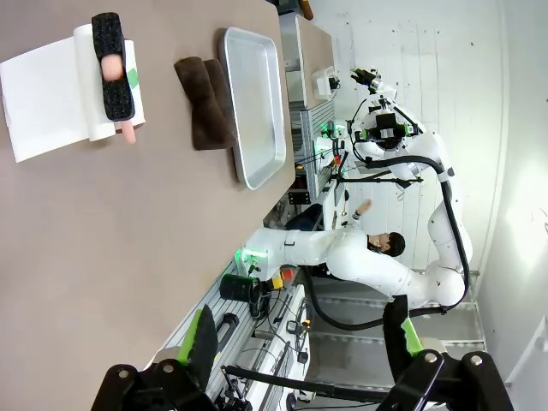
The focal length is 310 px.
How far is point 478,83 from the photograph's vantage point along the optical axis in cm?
284.8

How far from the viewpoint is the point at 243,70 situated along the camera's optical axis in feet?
2.185

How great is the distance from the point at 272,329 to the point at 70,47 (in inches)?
42.49

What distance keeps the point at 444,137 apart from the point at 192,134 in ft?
11.596

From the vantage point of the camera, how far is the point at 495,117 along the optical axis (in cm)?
290.1

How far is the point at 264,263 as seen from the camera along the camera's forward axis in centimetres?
98.6

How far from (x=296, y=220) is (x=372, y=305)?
6.008ft

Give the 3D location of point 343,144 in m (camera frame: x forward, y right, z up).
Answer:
(1.984, 0.454, 0.435)

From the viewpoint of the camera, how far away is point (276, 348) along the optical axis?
1.055 metres

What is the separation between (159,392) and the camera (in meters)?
0.085

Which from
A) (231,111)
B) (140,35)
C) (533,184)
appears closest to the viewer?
(140,35)

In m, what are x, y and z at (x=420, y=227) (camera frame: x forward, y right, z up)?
(3.787, 1.922, -0.224)

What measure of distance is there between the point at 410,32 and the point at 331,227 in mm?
2520

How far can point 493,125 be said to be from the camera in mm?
2938

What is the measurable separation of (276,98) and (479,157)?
3.373 metres

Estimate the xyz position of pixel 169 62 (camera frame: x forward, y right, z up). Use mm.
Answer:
(431, -166, 233)

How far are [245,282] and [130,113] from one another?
2.451 ft

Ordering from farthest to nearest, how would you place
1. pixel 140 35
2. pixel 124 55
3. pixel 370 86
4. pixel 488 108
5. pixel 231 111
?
pixel 488 108
pixel 370 86
pixel 231 111
pixel 140 35
pixel 124 55

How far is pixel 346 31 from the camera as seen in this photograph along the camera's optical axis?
10.307 ft

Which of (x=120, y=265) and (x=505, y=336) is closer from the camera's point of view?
(x=120, y=265)

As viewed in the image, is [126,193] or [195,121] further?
[195,121]

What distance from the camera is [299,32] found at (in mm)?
1700
